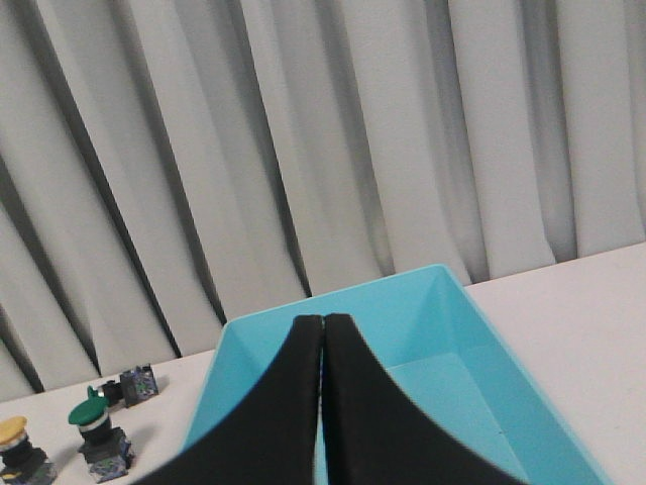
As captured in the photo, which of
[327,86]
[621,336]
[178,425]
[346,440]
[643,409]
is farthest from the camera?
[327,86]

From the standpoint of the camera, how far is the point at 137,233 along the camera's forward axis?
63.6cm

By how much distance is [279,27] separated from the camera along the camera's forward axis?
1.863ft

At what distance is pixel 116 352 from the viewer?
710mm

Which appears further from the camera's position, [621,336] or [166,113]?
[166,113]

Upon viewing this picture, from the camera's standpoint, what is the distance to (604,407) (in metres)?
0.425

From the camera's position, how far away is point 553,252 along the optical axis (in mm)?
682

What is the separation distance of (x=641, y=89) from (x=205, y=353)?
0.649m

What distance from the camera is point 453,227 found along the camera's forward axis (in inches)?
26.07

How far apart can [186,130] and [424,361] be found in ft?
1.250

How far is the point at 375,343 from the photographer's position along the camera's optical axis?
1.779 feet

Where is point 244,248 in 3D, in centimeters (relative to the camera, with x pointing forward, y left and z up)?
(64.4, 9.7, -2.3)

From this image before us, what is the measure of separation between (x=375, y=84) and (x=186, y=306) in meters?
0.382

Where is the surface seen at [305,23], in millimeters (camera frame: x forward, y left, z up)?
(578, 17, 239)

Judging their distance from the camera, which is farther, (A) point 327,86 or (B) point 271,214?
(B) point 271,214

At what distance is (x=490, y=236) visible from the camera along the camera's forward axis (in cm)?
65.8

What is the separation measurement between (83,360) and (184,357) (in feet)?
0.486

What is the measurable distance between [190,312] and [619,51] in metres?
0.613

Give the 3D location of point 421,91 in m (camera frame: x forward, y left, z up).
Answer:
(0.588, -0.120, 0.164)

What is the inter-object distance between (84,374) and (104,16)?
19.15 inches

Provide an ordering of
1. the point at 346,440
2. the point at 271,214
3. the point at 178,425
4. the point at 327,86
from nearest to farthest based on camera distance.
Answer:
the point at 346,440 → the point at 178,425 → the point at 327,86 → the point at 271,214

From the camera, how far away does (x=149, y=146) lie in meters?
0.623

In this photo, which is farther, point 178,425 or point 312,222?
point 312,222
